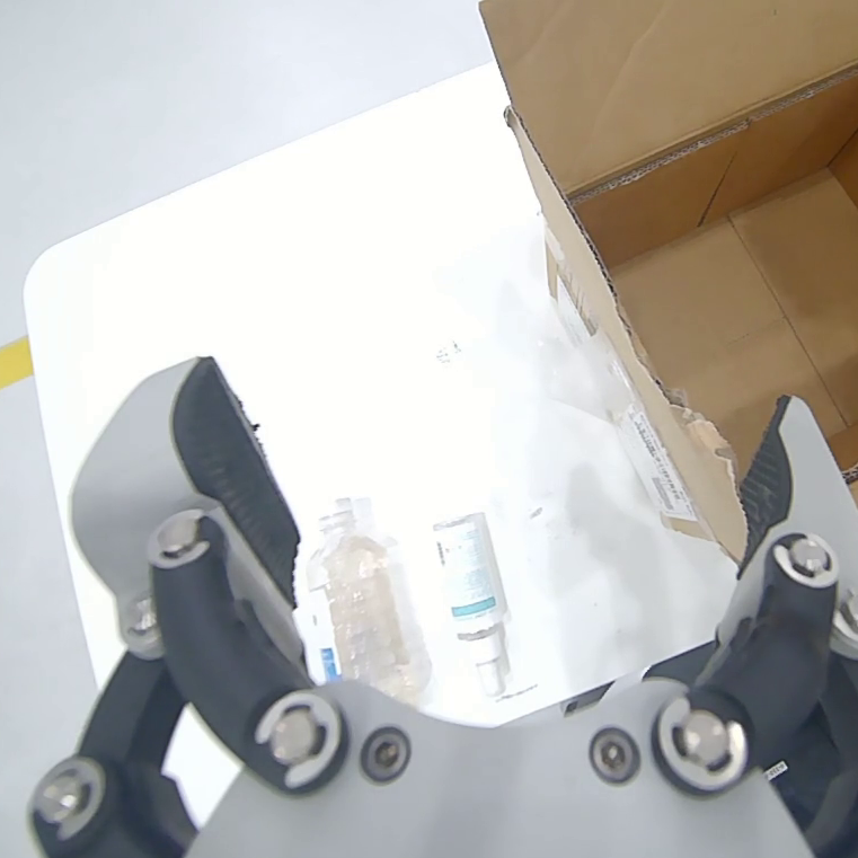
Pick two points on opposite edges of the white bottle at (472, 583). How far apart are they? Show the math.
Actual size ≈ 14.4 cm
Opposite edges: (457, 519), (499, 696)
Apparent size = √((499 - 457)² + (696 - 519)²) = 182 px
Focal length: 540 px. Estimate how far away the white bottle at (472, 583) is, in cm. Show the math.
Distance = focal length · actual size / apparent size = 540 · 14.4 / 182 = 42.7 cm
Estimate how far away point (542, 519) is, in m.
0.473
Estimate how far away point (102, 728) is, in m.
0.073
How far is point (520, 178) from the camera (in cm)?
53.7
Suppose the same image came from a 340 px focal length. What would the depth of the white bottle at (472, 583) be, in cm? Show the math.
Distance = focal length · actual size / apparent size = 340 · 14.4 / 182 = 26.9 cm
